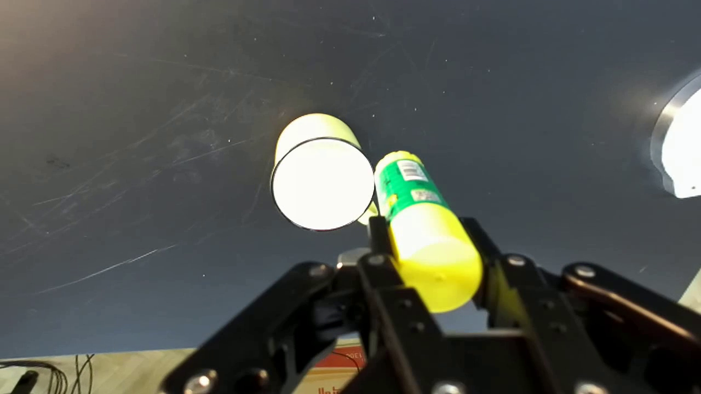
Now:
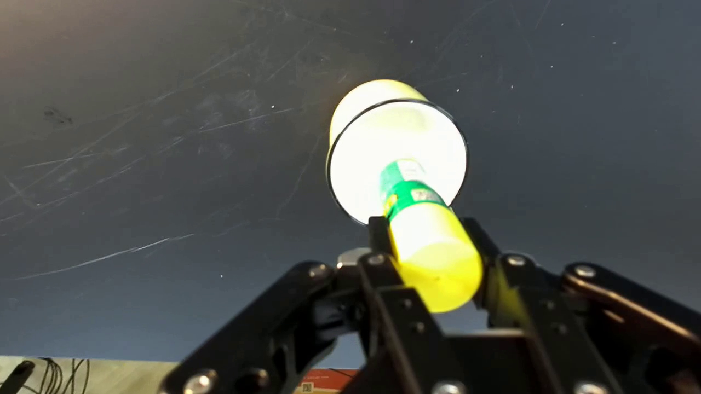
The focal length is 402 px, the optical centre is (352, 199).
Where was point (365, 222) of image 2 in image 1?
[305, 226]
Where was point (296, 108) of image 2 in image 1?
[247, 140]
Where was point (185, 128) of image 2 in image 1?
[161, 163]
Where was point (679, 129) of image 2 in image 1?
[552, 129]
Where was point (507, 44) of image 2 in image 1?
[406, 78]
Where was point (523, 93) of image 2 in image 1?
[425, 113]
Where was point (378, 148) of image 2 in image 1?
[306, 173]
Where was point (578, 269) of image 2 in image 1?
on the gripper
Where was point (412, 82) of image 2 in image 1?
[336, 112]
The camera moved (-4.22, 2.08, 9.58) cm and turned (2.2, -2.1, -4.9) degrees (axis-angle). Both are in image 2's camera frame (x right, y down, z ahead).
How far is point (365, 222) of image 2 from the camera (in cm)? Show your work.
Match in image 1: (305, 226)
Lens distortion: small
With the camera's turn undone = (305, 226) rotated by (-2.2, 2.1, 4.9) degrees = (317, 238)
Parallax in x = 317 − 365 = -48 px
Pixels from centre = 317 − 352 = -35 px
Depth = (focal length × move right − pixels from centre × move ahead) / parallax = (402 × (-4.22) − (-35) × 9.58) / (-48) = (-1696.44 − (-335.3)) / (-48) = -1361.14 / (-48) = 28.4 cm
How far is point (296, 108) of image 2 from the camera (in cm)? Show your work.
Match in image 1: (247, 140)
Lens distortion: small
With the camera's turn undone = (247, 140) rotated by (-2.2, 2.1, 4.9) degrees = (268, 148)
Parallax in y = 148 − 108 = 40 px
Pixels from centre = 148 − 199 = -51 px
Depth = (focal length × move down − pixels from centre × move ahead) / parallax = (402 × 2.08 − (-51) × 9.58) / 40 = (836.16 − (-488.58)) / 40 = 1324.74 / 40 = 33.1 cm
